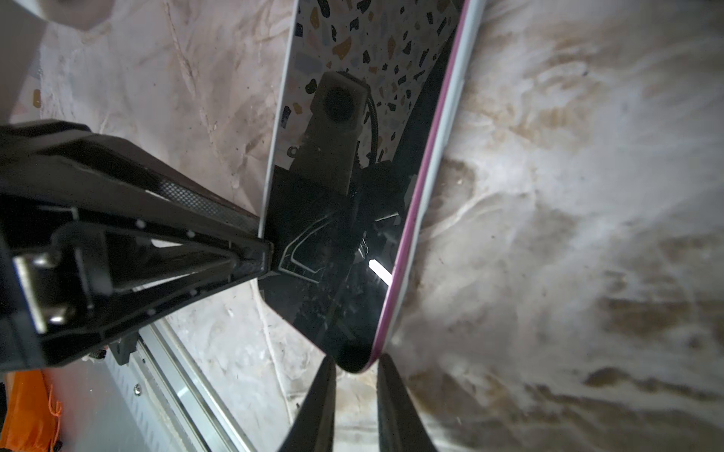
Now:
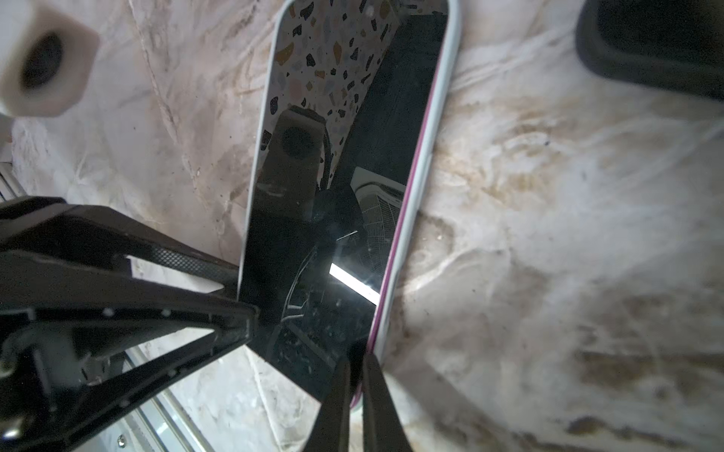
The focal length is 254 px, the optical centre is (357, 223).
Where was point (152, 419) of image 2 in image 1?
[168, 372]
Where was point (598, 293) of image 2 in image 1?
[631, 235]
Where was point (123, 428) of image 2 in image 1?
[139, 378]
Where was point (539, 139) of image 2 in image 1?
[576, 69]
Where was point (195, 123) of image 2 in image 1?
[213, 76]
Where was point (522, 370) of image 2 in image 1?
[540, 319]
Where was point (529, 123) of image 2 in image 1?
[566, 52]
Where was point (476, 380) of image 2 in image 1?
[490, 331]
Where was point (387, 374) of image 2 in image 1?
[398, 328]
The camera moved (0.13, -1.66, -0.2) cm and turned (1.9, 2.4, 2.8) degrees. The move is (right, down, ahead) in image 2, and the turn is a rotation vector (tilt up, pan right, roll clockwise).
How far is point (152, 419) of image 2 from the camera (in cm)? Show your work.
Match in image 1: (168, 372)
Lens distortion: small, but non-square pixels can throw off triangulation
Estimated depth ≈ 20.2 cm
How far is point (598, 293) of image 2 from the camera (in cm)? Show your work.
Match in image 1: (631, 235)
Lens distortion: small
Corrected for the turn = (631, 235) rotated by (-1.9, -2.4, -2.8) degrees = (610, 230)
Disparity in y = 230 − 293 = -63 px
Pixels from centre = 230 − 223 = 7 px
Depth = (focal length × move down − pixels from centre × move ahead) / disparity = (254 × (-1.66) − 7 × (-0.2)) / (-63) = (-421.64 − (-1.4)) / (-63) = -420.24 / (-63) = 6.7 cm
